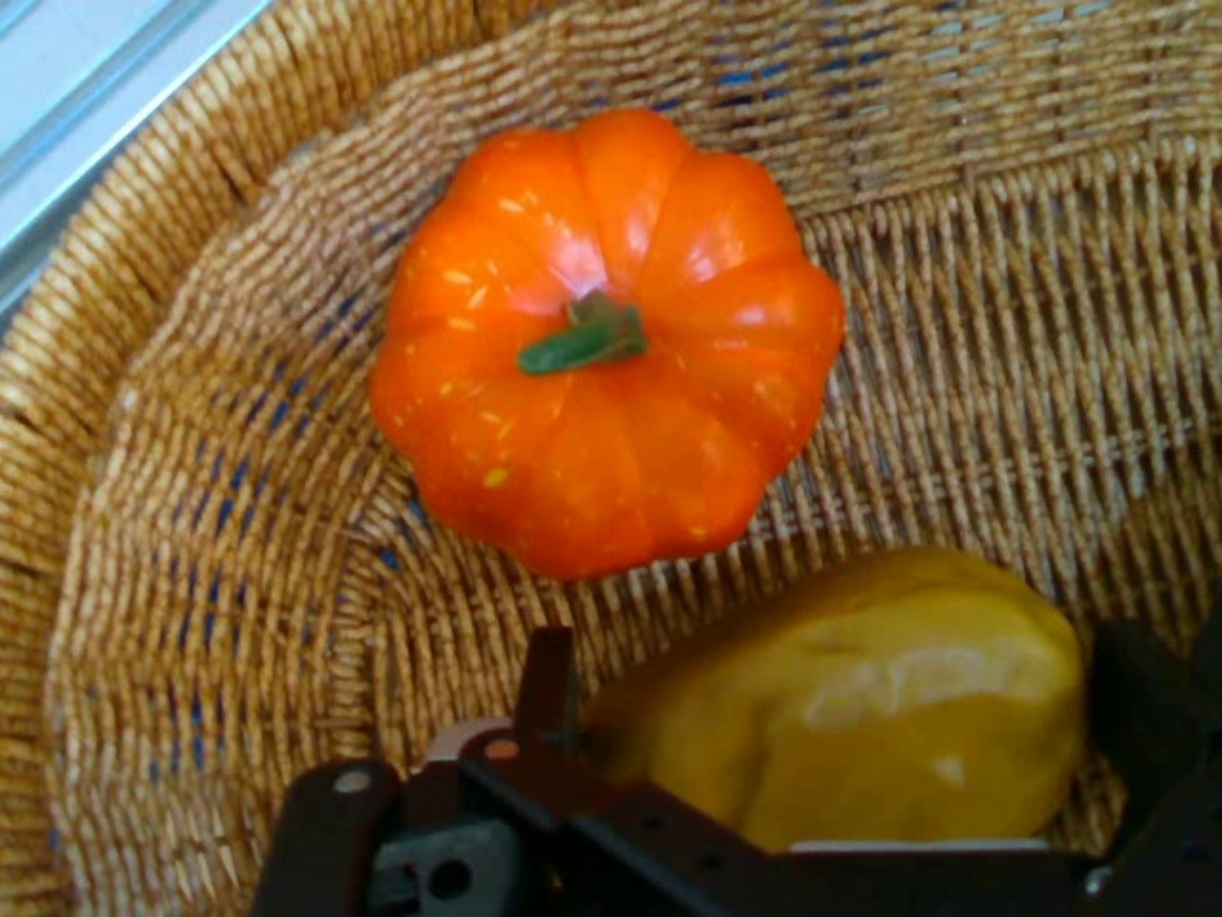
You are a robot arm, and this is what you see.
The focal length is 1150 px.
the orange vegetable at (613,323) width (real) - 73 mm
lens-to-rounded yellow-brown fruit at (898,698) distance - 174 mm
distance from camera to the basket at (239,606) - 217 mm
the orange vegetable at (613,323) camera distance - 177 mm
